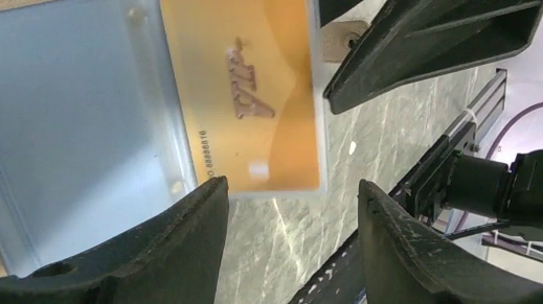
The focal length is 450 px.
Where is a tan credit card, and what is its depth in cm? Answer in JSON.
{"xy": [239, 42], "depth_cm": 16.4}
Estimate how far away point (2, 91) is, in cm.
13.4
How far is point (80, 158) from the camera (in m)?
0.158
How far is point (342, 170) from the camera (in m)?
0.321
